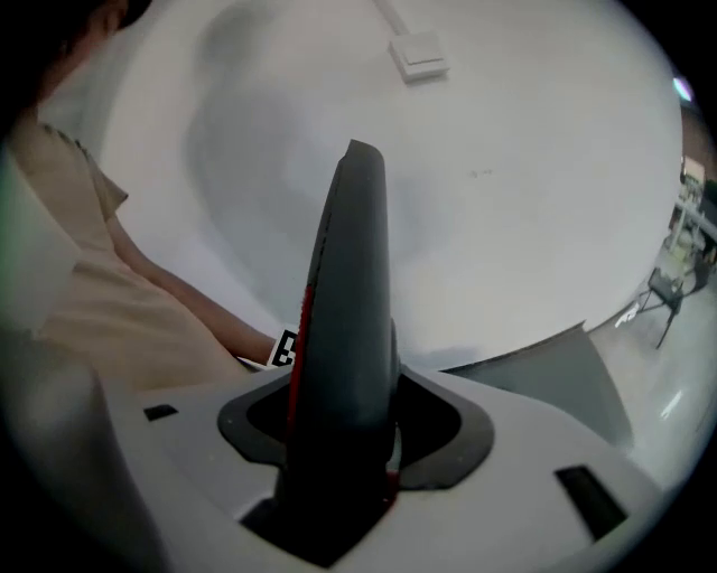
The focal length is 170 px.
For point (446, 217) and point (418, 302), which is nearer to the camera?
point (446, 217)

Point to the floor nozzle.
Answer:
(346, 337)

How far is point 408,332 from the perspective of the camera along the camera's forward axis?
61.6 cm

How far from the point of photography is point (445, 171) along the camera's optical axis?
0.955 feet

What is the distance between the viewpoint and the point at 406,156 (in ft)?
0.926

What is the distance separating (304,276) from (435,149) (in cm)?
46.0

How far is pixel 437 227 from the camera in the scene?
36.9 centimetres

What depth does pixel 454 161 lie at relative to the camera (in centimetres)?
27.5

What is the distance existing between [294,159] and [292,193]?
75 mm

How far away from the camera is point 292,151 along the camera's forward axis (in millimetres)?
287

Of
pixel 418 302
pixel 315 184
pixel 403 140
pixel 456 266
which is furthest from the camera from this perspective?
pixel 418 302

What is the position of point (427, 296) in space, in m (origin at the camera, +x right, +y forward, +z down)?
(0.210, 0.500, 0.027)

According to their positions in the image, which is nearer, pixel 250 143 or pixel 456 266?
pixel 250 143

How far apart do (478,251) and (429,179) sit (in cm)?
23.2

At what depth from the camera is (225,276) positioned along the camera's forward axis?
0.501 metres

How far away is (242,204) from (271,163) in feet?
0.438

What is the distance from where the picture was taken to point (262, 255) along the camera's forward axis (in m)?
0.450

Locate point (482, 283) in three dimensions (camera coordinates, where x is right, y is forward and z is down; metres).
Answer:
(0.378, 0.454, -0.011)
